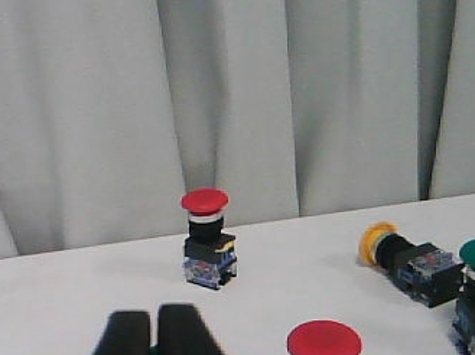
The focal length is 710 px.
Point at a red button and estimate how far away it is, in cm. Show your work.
Location: (325, 345)
Endpoints: (288, 345), (361, 345)
Span in the image = 361 - 288 = 73 px
Physical span ≈ 3.7 cm
Distance from the camera = focal length * physical span / span in the image = 710 * 3.7 / 73 = 36.0 cm
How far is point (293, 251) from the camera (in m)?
0.633
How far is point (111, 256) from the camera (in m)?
0.666
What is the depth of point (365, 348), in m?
0.488
